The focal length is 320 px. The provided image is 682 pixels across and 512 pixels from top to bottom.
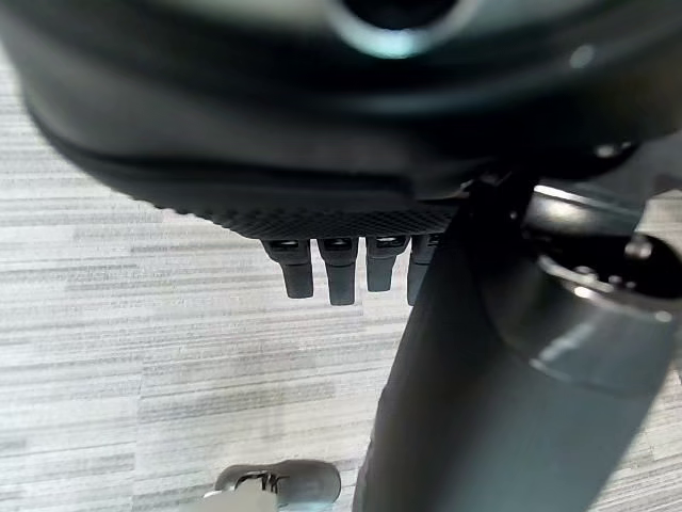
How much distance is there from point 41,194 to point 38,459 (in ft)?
1.479

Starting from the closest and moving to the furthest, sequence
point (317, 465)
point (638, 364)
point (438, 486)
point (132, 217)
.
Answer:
point (638, 364) < point (438, 486) < point (317, 465) < point (132, 217)

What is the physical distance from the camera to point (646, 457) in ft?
2.080

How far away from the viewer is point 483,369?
55 mm

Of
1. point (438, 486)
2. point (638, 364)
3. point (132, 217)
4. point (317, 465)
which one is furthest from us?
point (132, 217)

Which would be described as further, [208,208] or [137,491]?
[137,491]

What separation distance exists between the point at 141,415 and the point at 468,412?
0.625m

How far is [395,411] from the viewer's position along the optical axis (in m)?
0.080

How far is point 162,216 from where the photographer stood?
61.3 centimetres

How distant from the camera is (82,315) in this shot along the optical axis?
551 mm

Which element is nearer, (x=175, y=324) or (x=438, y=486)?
(x=438, y=486)

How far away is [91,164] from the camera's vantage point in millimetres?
62

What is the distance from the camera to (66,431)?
0.504 meters

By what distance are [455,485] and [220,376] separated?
559 millimetres

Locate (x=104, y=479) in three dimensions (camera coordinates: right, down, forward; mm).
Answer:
(-383, 318, 494)

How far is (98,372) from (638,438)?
100.3cm

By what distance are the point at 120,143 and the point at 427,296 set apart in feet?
0.210

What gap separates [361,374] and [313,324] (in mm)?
123

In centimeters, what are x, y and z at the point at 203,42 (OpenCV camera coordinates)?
(-2.1, -3.2, 4.5)

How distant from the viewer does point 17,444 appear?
1.615ft

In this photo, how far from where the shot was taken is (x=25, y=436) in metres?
0.496

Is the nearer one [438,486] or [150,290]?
[438,486]

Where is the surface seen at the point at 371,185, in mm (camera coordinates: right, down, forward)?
(3, -17, 64)
